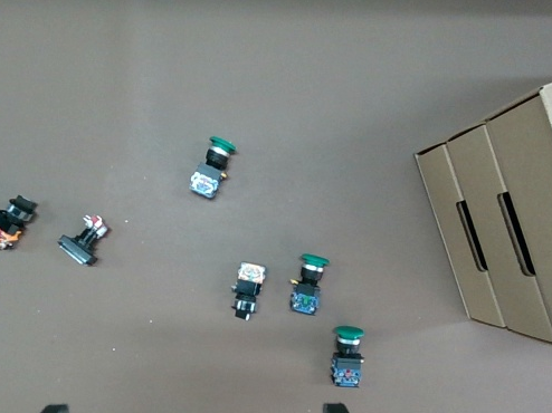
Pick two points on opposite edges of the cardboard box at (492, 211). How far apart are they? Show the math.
True span ≈ 22.7 cm
Edges: (466, 132), (533, 336)
Apparent span = √((533 - 466)² + (336 - 132)²) = 215 px
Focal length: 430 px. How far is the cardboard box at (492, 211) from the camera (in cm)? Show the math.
Depth = focal length × true span / apparent span = 430 × 22.7 / 215 = 45.4 cm
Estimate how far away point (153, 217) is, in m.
0.600
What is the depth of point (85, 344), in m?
0.613
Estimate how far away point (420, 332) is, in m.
0.588
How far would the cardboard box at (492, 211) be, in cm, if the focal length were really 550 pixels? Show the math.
Depth = focal length × true span / apparent span = 550 × 22.7 / 215 = 58.1 cm
